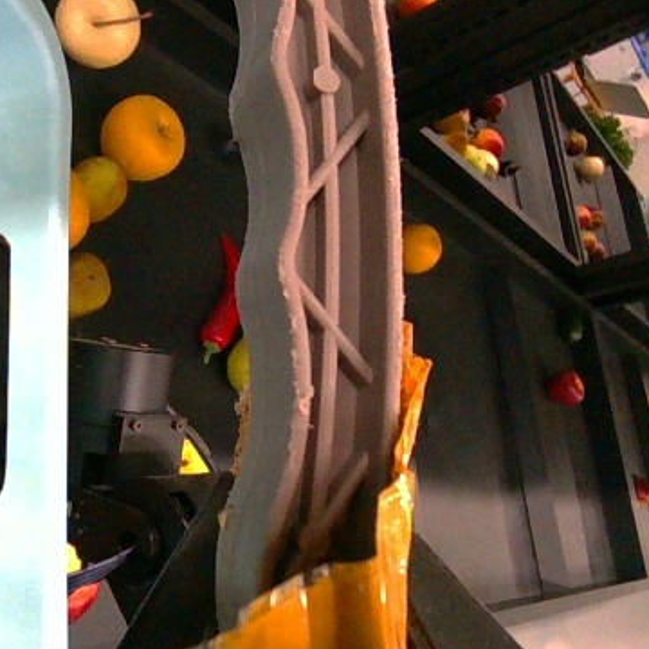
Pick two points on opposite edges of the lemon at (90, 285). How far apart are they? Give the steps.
Actual size ≈ 4.9 cm
Endpoints: (90, 255), (90, 312)
Size in pixels = 312 - 255 = 57 px
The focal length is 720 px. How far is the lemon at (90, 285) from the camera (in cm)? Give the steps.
Distance = focal length * actual size / size in pixels = 720 * 4.9 / 57 = 61.9 cm
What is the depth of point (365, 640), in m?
0.06
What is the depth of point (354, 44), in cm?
7.9
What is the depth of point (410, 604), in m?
0.07
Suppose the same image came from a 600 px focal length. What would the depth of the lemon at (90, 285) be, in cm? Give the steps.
Distance = focal length * actual size / size in pixels = 600 * 4.9 / 57 = 51.6 cm
